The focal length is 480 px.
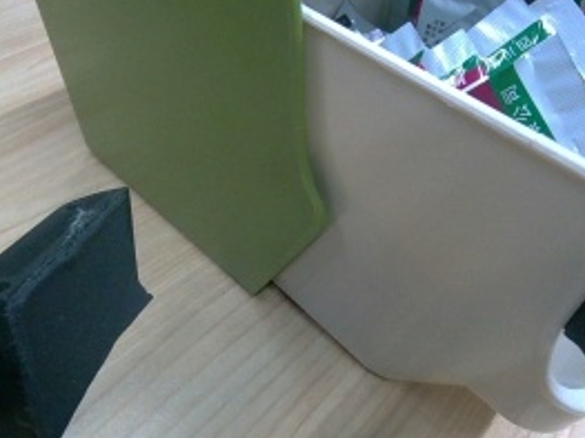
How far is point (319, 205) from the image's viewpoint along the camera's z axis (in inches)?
4.70

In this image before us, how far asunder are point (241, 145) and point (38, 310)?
0.251 ft

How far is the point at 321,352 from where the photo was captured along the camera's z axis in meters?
0.172

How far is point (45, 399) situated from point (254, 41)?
7.7 centimetres

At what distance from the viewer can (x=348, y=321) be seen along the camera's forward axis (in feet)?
0.504

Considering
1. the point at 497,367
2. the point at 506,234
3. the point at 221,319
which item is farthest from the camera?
the point at 221,319

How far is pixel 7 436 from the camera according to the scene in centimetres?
6.7

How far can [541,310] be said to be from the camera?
0.274 ft

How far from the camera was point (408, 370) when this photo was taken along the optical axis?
137 mm

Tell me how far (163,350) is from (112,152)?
9.1 centimetres

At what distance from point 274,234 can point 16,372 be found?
89 millimetres

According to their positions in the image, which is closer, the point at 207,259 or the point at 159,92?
the point at 159,92

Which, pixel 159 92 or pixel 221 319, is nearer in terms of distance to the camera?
pixel 159 92

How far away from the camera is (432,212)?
0.288 feet

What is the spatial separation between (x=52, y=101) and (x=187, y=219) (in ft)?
0.449

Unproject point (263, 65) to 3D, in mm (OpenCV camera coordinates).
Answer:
(-6, -34, 105)

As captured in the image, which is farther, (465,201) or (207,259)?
(207,259)

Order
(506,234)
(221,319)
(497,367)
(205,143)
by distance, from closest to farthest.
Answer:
1. (506,234)
2. (497,367)
3. (205,143)
4. (221,319)

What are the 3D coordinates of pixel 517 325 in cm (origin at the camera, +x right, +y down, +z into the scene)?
(4.2, 2.0, 9.0)

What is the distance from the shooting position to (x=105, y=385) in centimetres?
16.1

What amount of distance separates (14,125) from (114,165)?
0.075 metres

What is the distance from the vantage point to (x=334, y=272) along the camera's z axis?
13.9cm

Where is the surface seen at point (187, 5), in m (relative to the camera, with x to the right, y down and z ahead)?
(-0.025, -0.051, 0.114)
